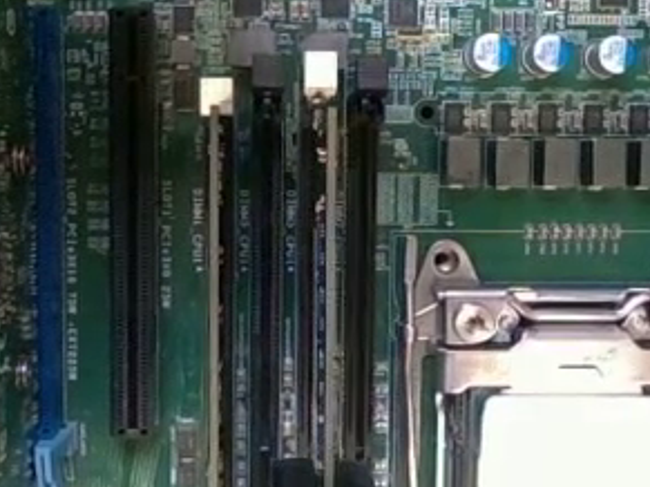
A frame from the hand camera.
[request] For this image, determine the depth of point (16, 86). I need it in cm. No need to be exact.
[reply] ~16 cm
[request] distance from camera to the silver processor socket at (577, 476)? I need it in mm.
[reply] ~196 mm
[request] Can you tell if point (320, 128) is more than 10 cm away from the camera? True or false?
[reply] true
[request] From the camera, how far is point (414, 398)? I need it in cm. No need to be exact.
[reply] ~19 cm
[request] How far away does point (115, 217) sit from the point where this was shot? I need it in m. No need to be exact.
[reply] ~0.19 m
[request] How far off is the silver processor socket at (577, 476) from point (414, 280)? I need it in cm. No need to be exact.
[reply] ~6 cm
